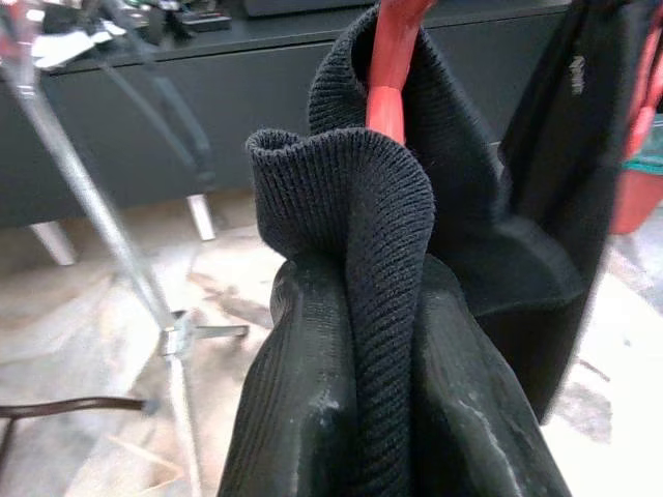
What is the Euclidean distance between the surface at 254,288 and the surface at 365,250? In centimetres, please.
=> approximately 104.7 centimeters
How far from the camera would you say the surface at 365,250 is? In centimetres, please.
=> approximately 6.8 centimeters
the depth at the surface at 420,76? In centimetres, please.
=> approximately 8.9 centimeters
